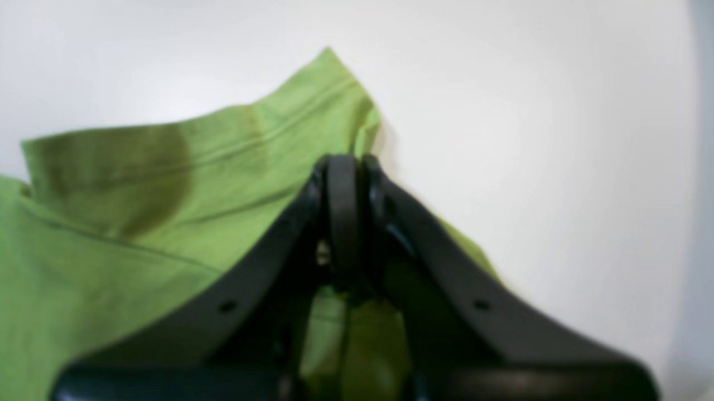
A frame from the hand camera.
The surface at (227,201) is how far from the surface at (130,179)?
=> 3.8 centimeters
need distance the surface at (637,94) to the surface at (439,60)
=> 7.8 centimeters
How far back from the lens is the surface at (220,81)?
=> 12.5 centimeters
What distance separates the surface at (418,117) from the camera?
=> 12.0 centimeters
the depth at the surface at (97,96)?
=> 12.6 centimeters
